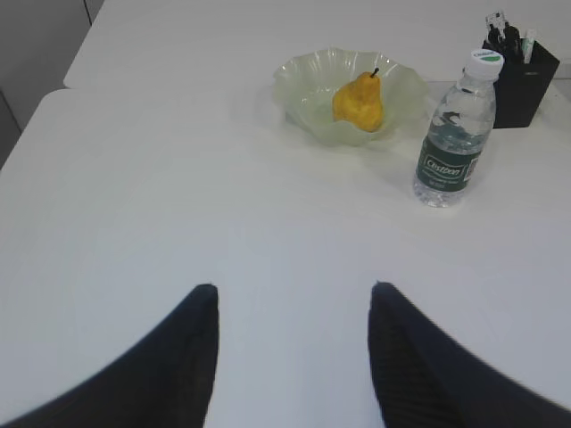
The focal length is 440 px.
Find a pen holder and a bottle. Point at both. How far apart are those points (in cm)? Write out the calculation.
Pen holder: pixel (522, 84), depth ≈ 58.8 cm
Bottle: pixel (465, 115), depth ≈ 43.9 cm
Gap in the image plane ≈ 15.2 cm
Depth gap = 58.8 − 43.9 = 14.9 cm
Straight-line distance = √(gap in the image plane² + depth gap²) = √(15.2² + 14.9²) = 21.3 cm
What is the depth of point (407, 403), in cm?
8.9
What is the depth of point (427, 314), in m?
0.413
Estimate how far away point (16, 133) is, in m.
1.360
